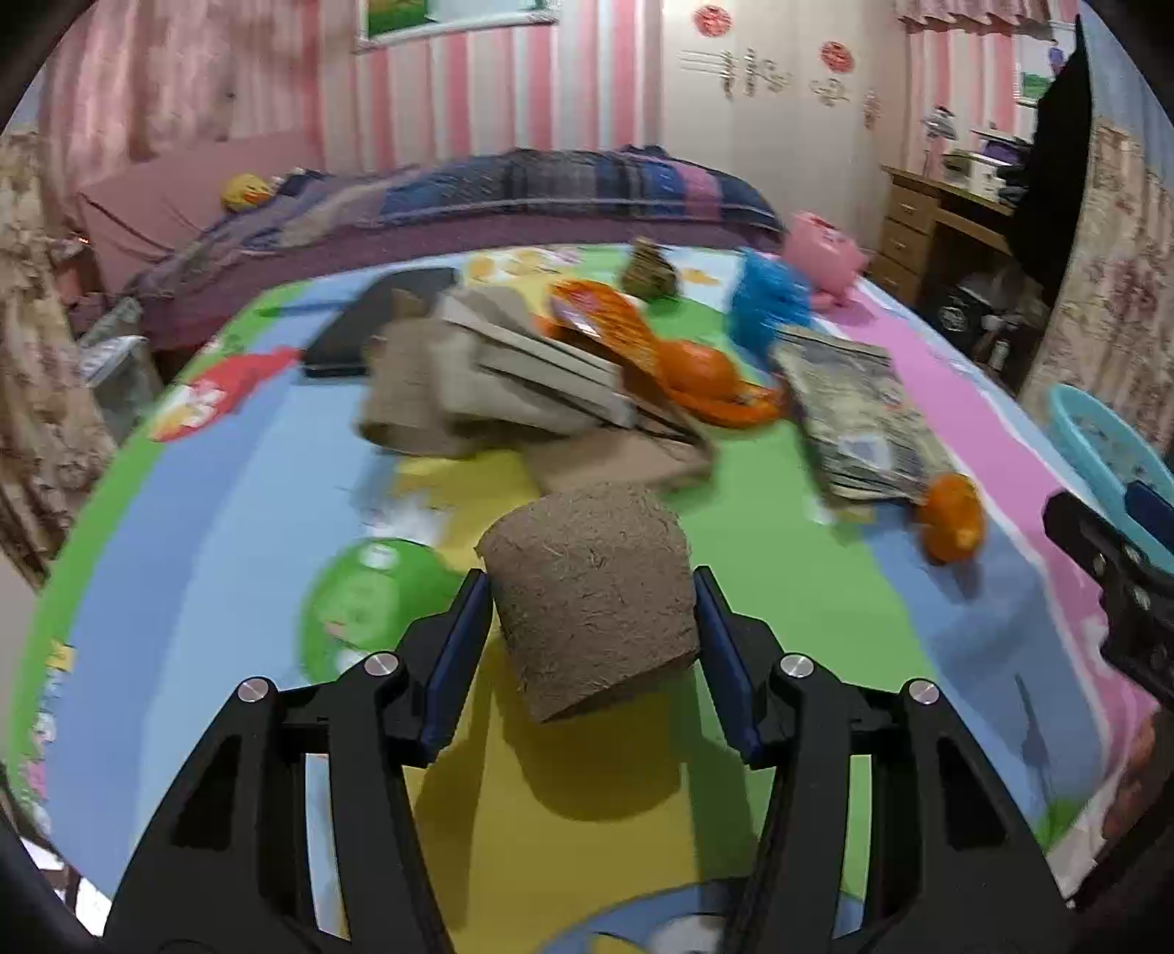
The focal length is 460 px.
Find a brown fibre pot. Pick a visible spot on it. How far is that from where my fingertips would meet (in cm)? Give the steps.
Where the fingertips would meet: at (585, 585), depth ≈ 13.1 cm
Brown fibre pot: at (591, 610), depth ≈ 10.0 cm
Ahead = object depth - fingertip depth = 10.0 - 13.1 = -3.1 cm
Right of the fingertips ≈ 0.1 cm
Down from the fingertips ≈ -0.2 cm
Total distance = √(ahead² + right² + down²) = √((-3.1)² + 0.1² + (-0.2)²) = 3.1 cm
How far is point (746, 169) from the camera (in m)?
1.98
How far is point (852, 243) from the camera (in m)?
0.32
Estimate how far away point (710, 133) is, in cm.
185.1
